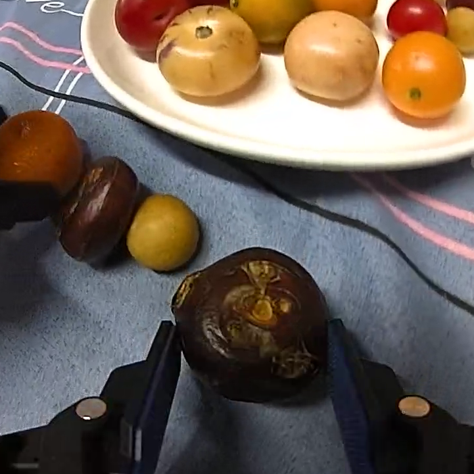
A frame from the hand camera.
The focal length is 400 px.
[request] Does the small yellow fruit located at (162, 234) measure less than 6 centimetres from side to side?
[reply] Yes
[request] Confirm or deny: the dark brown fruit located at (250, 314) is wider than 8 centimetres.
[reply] No
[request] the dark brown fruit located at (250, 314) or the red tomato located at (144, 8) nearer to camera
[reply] the dark brown fruit
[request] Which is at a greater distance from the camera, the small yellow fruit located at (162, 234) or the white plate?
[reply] The white plate is the more distant one.
